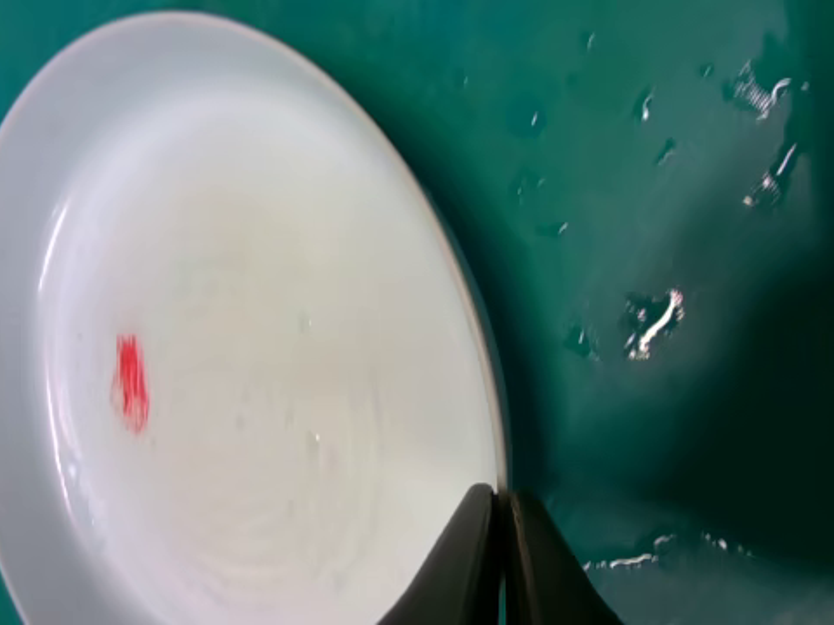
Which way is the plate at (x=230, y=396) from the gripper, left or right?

left

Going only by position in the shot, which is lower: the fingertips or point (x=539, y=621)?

point (x=539, y=621)

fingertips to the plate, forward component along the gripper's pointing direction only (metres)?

0.053

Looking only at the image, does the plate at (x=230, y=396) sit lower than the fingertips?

no

